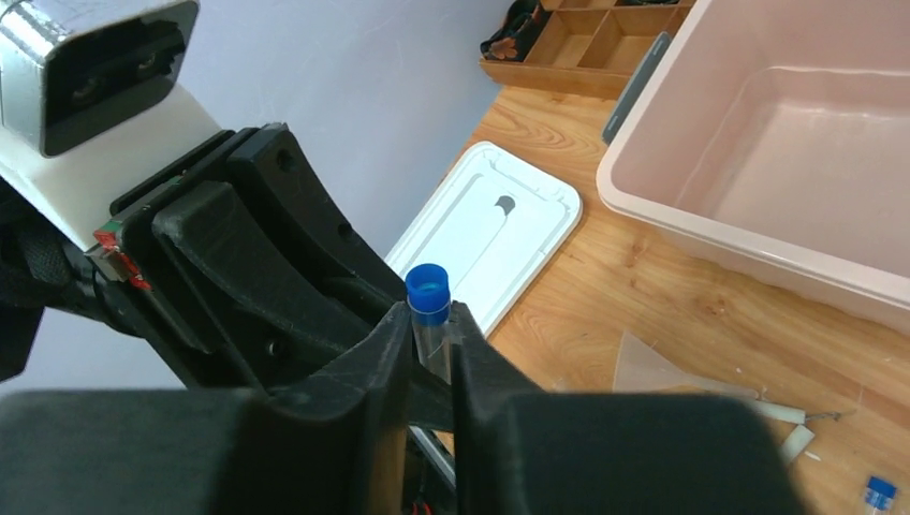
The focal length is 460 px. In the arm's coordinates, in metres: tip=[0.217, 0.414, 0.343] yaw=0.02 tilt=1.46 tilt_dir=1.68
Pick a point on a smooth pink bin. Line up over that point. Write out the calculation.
Smooth pink bin: pixel (757, 160)
Spot straight below the gripper: (686, 451)
Gap right in the image ≈ 0.123 m
Gap up in the image ≈ 0.234 m
Image right, in the arm's axes = (cos(yaw), sin(yaw)) = (cos(0.02), sin(0.02)) = (1.000, 0.020)
Image up, in the arm's axes = (-sin(yaw), cos(yaw)) = (-0.020, 1.000)
Move = gap right × image right + gap up × image up = 0.123 × (1.000, 0.020) + 0.234 × (-0.020, 1.000) = (0.118, 0.236) m
Target = tip + move = (0.217, 0.414) + (0.118, 0.236) = (0.335, 0.650) m
Length of the move = √(0.118² + 0.236²) = 0.264 m
Lined up before moving (within 0.02 m)? 0.264 ≥ 0.02, so no
